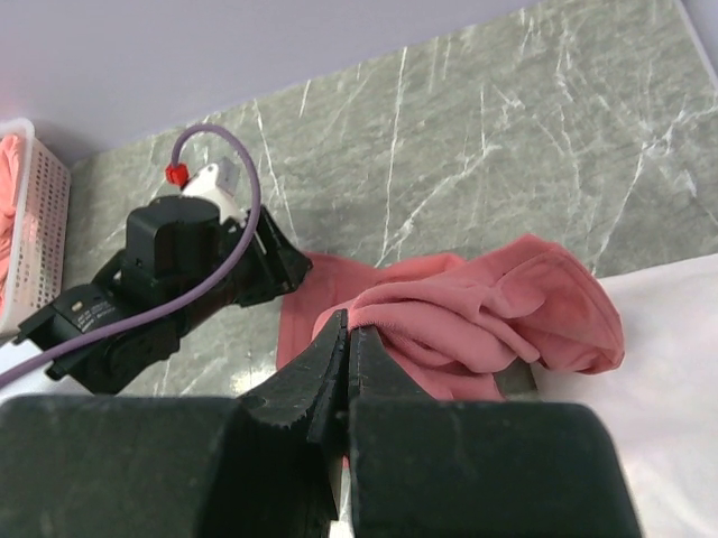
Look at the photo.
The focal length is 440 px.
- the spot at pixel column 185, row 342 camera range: 23.7 inches
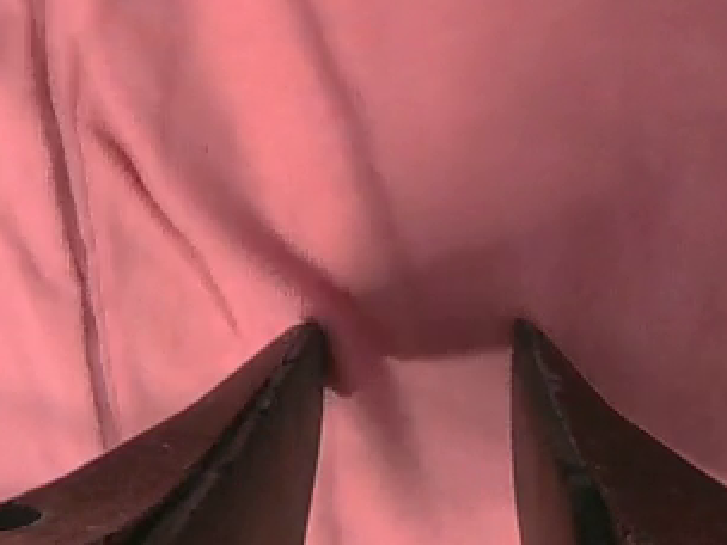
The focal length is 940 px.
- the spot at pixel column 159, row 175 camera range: 5.9 inches
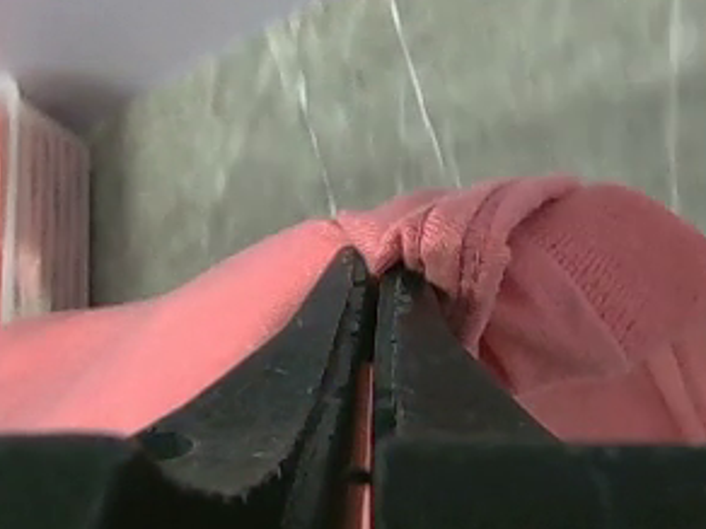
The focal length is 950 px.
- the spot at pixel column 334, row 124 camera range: 27.7 inches
